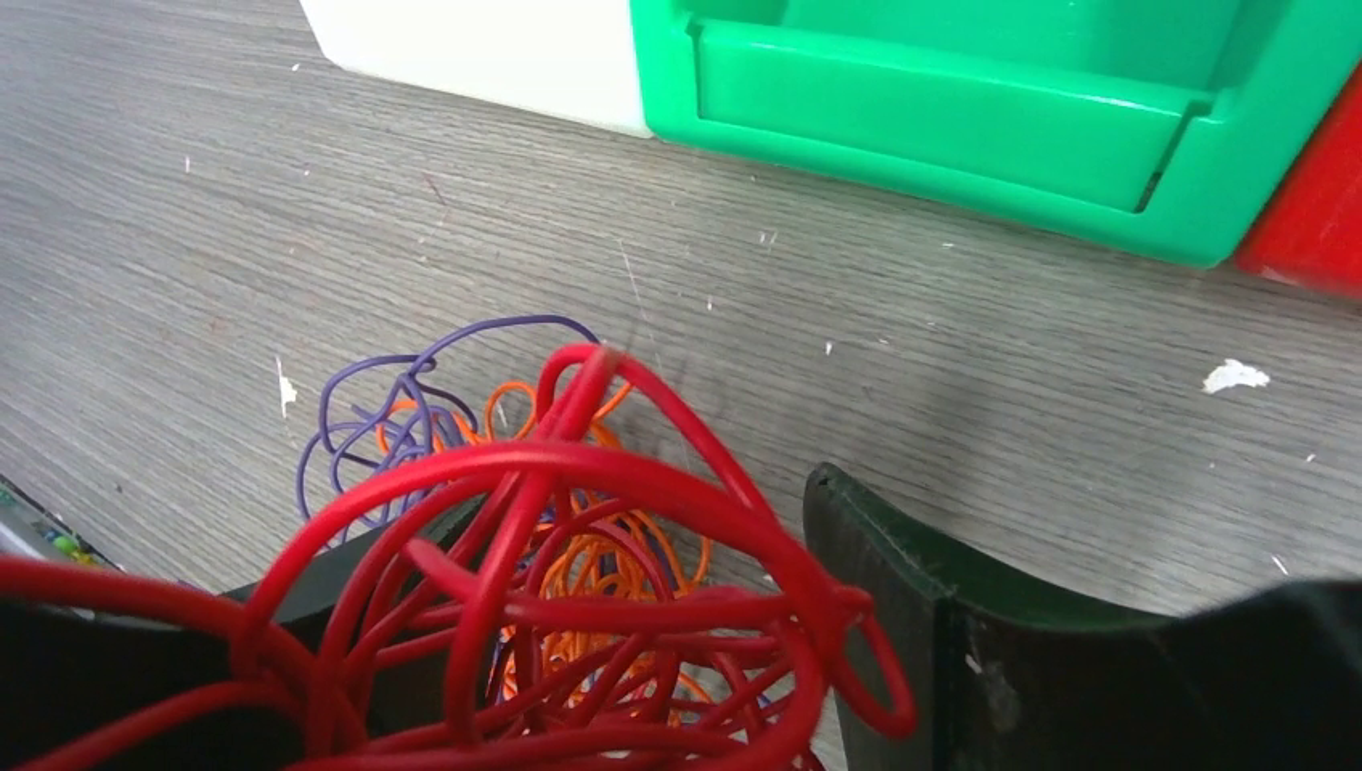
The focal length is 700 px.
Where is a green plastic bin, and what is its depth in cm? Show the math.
Pixel: (1099, 119)
Endpoints: (656, 133), (1309, 133)
Span in the image = 1309 - 656 = 653 px
Actual span: about 11.8 cm
Depth = focal length * actual span / span in the image = 700 * 11.8 / 653 = 12.6 cm
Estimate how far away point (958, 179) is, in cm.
13.4
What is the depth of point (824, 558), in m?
0.130
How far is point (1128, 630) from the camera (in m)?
0.044
